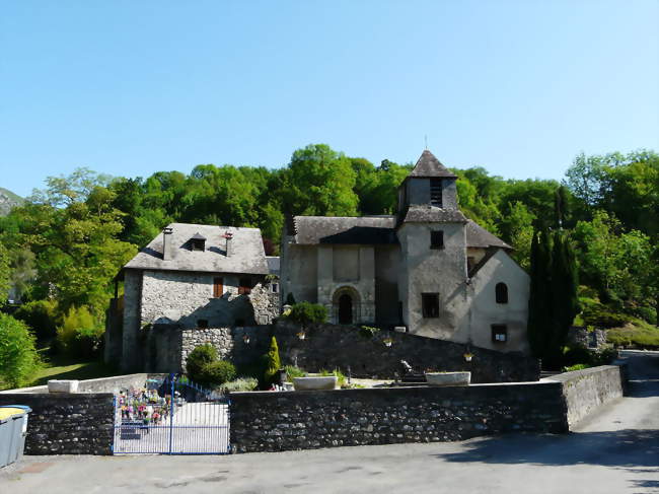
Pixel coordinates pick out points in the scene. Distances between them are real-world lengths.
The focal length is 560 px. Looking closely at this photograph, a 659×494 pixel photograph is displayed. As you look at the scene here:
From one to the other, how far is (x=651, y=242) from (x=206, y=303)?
123 feet

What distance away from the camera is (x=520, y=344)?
108ft

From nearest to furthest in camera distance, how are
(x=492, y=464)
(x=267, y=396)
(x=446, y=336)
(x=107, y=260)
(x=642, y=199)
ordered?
(x=492, y=464)
(x=267, y=396)
(x=446, y=336)
(x=107, y=260)
(x=642, y=199)

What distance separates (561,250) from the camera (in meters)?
33.1

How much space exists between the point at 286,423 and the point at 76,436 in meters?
5.71

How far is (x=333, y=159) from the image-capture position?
7419 centimetres

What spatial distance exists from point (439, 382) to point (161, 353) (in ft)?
70.3

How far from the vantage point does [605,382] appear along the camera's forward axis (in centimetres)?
2175

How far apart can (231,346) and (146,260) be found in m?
9.71

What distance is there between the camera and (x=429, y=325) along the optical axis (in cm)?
3275

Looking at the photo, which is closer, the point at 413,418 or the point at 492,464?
the point at 492,464

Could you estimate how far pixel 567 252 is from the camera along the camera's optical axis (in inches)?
1320

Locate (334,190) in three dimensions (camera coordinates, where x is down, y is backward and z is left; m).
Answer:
(-7.06, -70.06, -0.57)

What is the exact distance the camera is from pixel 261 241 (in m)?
41.2

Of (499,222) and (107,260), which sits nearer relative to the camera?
(107,260)

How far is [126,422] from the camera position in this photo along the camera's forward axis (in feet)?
61.7

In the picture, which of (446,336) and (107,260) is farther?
(107,260)

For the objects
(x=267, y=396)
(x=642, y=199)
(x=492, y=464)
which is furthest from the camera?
(x=642, y=199)

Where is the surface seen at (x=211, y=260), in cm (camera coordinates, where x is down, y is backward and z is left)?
(89, -3791, 794)

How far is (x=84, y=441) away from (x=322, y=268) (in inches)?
825

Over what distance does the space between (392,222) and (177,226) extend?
49.8 ft

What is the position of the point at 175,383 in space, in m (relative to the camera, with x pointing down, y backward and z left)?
(6.61, -27.20, 7.41)

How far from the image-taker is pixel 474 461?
12.9m
